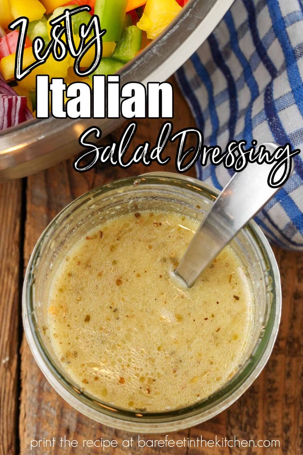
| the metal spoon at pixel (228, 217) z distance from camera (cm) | 27.7 |
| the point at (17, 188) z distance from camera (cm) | 35.9 |
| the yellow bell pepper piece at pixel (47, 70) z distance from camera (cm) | 30.8 |
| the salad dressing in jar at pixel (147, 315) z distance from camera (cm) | 31.9 |
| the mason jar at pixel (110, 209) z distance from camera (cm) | 33.0 |
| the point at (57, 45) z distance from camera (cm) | 30.4 |
